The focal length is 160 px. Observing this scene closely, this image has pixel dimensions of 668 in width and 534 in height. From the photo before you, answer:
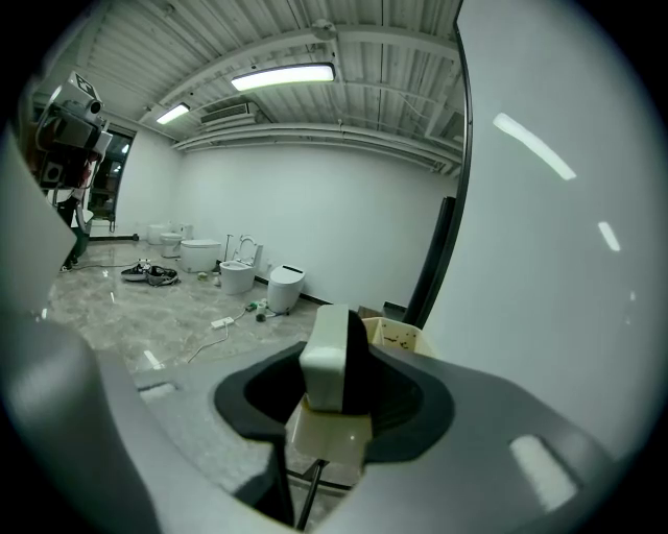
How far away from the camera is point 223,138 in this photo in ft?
7.045

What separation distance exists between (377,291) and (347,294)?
466mm

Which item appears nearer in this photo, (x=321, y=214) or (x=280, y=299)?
(x=280, y=299)

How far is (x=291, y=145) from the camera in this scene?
2.270 meters

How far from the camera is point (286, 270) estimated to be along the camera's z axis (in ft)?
6.975

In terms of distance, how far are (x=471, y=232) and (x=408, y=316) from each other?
121mm

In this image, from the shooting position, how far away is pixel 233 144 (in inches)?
94.41

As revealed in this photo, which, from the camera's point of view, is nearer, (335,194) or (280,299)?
(280,299)

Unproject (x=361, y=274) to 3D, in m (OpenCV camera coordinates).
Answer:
(0.403, 0.120, 2.337)

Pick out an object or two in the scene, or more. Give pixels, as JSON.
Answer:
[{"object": "eraser", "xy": [327, 365]}]

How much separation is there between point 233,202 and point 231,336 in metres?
2.483

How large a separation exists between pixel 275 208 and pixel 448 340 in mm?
2773

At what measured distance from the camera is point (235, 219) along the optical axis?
2602 millimetres

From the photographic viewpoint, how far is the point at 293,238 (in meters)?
2.448

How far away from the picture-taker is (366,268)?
2.310 meters

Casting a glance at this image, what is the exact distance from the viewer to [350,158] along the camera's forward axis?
2147mm

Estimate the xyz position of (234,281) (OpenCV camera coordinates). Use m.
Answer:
(-1.342, 0.191, 1.905)

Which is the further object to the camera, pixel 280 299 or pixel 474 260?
pixel 280 299
